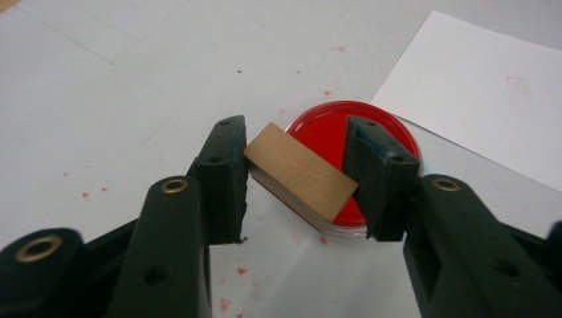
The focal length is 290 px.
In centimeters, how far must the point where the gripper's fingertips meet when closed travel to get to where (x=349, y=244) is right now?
7.2

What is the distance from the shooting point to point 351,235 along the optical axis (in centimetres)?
14.8

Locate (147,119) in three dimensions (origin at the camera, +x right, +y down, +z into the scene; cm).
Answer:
(-9.3, -2.7, 19.9)

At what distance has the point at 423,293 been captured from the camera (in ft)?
0.218

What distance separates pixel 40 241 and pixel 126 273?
22 millimetres

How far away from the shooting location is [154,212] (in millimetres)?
63

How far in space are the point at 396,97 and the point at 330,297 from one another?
0.130 metres

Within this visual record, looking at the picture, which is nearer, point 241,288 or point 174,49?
point 241,288

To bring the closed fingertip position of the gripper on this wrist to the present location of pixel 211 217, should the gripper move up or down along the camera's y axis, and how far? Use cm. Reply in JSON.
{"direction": "down", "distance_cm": 2.0}

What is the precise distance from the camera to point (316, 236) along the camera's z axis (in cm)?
15.3

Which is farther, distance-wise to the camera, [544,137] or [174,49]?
[174,49]

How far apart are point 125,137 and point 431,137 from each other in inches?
7.80

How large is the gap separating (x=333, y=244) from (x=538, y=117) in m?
0.149

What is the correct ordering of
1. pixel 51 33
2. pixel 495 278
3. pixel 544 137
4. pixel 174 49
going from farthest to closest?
pixel 51 33
pixel 174 49
pixel 544 137
pixel 495 278

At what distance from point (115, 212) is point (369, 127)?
153 mm

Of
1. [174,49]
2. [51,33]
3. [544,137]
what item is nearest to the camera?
[544,137]

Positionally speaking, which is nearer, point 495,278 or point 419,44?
point 495,278

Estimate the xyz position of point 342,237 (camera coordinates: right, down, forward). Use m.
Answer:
(0.032, 0.041, 0.151)

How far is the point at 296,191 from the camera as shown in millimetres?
84

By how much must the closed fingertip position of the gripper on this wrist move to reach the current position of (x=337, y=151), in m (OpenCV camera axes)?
(0.027, 0.000, 0.054)

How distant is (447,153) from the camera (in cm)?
16.9

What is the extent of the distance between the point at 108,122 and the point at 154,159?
5.1 centimetres

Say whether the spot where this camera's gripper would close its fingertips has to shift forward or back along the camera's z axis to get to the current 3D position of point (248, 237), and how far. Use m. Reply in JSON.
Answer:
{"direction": "forward", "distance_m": 0.048}

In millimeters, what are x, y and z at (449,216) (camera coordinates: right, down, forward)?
(36, 12, 60)

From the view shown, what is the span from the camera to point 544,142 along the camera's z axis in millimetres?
166

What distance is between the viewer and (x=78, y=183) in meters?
0.181

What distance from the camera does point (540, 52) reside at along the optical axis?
0.195 meters
